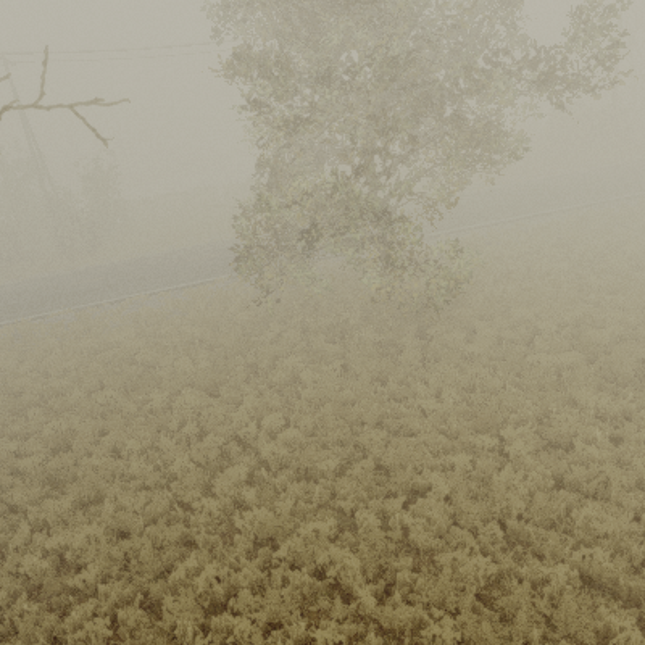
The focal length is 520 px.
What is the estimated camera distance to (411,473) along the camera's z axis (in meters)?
10.6

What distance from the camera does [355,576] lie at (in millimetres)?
8117

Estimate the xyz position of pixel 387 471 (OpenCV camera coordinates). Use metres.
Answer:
(1.28, 3.06, 10.71)

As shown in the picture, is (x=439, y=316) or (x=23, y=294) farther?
(x=23, y=294)

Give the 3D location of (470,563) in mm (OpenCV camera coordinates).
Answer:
(2169, 3621, 7968)

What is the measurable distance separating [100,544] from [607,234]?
20.2 meters

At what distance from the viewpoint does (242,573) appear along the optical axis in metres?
8.32

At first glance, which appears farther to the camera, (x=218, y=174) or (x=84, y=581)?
(x=218, y=174)

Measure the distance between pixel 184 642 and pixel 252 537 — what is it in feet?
6.83

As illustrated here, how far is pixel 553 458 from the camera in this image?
10278mm

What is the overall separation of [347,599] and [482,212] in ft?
75.3

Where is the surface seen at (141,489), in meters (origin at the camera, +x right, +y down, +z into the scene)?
(-3.96, 3.62, 10.77)

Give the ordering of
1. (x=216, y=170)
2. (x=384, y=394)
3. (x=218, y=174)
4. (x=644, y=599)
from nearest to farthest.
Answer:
(x=644, y=599) < (x=384, y=394) < (x=218, y=174) < (x=216, y=170)

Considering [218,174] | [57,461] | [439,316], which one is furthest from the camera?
[218,174]

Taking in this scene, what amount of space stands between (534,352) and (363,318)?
5.20 m

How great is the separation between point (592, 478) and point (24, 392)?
14291 mm

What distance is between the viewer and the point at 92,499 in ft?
34.5

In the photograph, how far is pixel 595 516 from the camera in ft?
28.3

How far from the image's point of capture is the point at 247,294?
67.2 feet

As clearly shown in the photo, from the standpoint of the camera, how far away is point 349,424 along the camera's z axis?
39.1 feet

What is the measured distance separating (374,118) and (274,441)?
303 inches

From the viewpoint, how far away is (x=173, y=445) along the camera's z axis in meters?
11.8

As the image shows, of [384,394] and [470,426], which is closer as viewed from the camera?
[470,426]
